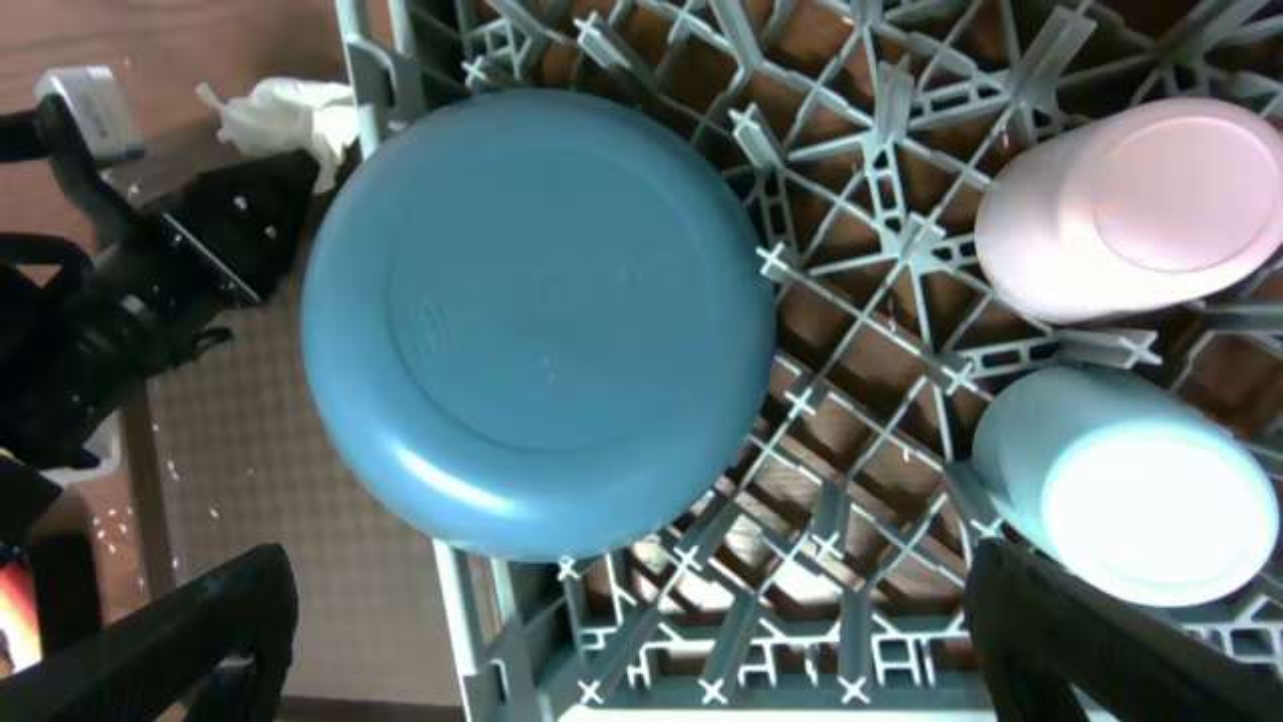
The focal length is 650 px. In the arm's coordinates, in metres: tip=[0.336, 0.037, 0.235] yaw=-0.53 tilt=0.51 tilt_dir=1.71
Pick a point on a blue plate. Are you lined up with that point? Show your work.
Blue plate: at (542, 309)
Spot straight below the gripper: (796, 416)
Offset right in the picture ≈ -0.082 m
Offset up in the picture ≈ 0.047 m
Picture right, in the arm's axes = (cos(yaw), sin(yaw)) = (cos(-0.53), sin(-0.53)) = (0.863, -0.506)
Picture up, in the arm's axes = (-sin(yaw), cos(yaw)) = (0.506, 0.863)
Move = offset right × picture right + offset up × picture up = -0.082 × (0.863, -0.506) + 0.047 × (0.506, 0.863) = (-0.047, 0.082) m
Target = tip + move = (0.336, 0.037) + (-0.047, 0.082) = (0.289, 0.119) m
Distance to move = √((-0.047)² + 0.082²) = 0.095 m
Lined up (within 0.02 m)? 0.095 ≥ 0.02, so no
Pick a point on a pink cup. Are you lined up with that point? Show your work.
Pink cup: at (1129, 219)
Spot straight below the gripper: (796, 416)
Offset right in the picture ≈ 0.103 m
Offset up in the picture ≈ 0.073 m
Picture right, in the arm's axes = (cos(yaw), sin(yaw)) = (cos(-0.53), sin(-0.53)) = (0.863, -0.506)
Picture up, in the arm's axes = (-sin(yaw), cos(yaw)) = (0.506, 0.863)
Move = offset right × picture right + offset up × picture up = 0.103 × (0.863, -0.506) + 0.073 × (0.506, 0.863) = (0.126, 0.011) m
Target = tip + move = (0.336, 0.037) + (0.126, 0.011) = (0.462, 0.048) m
Distance to move = √(0.126² + 0.011²) = 0.126 m
Lined up (within 0.02 m)? 0.126 ≥ 0.02, so no
